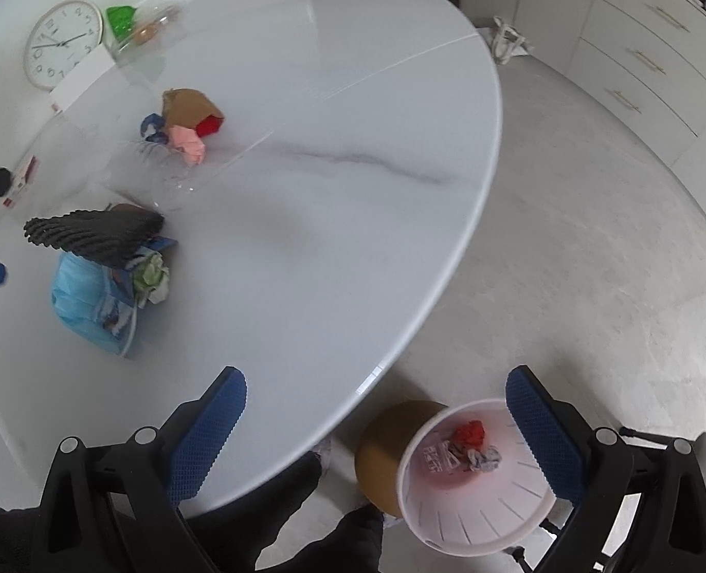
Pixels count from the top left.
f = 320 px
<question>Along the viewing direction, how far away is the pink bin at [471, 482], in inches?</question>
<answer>21.1</answer>
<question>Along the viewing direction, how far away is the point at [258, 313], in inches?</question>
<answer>9.1</answer>
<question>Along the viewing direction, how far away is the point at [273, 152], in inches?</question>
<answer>10.9</answer>
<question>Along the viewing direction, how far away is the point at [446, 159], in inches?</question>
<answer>9.9</answer>
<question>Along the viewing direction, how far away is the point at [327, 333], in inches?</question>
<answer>8.7</answer>
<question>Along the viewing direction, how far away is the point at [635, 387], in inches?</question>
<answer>30.0</answer>
